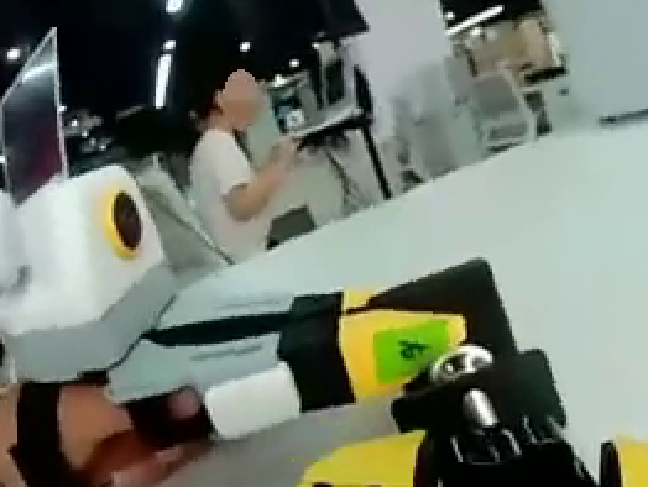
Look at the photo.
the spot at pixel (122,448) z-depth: 19.5cm
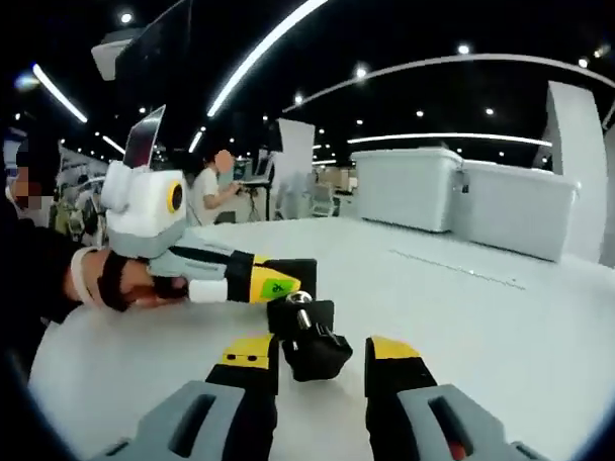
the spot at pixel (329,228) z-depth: 62.9cm
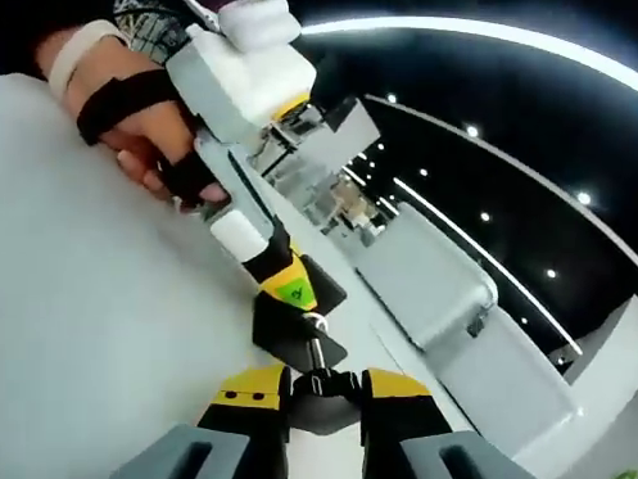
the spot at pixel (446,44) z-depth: 221.5cm
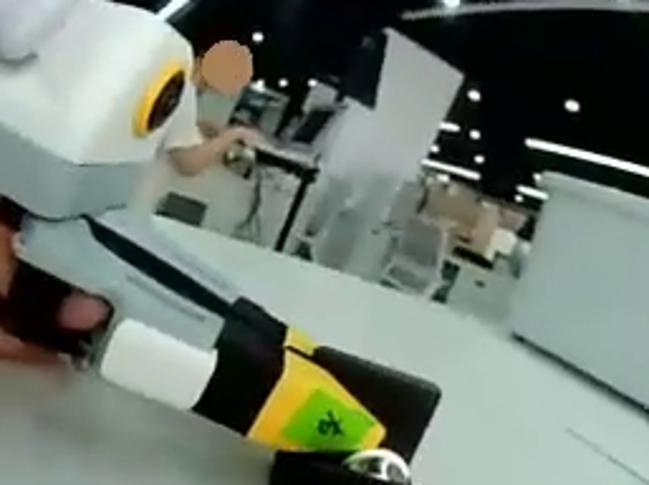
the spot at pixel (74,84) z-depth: 12.8cm
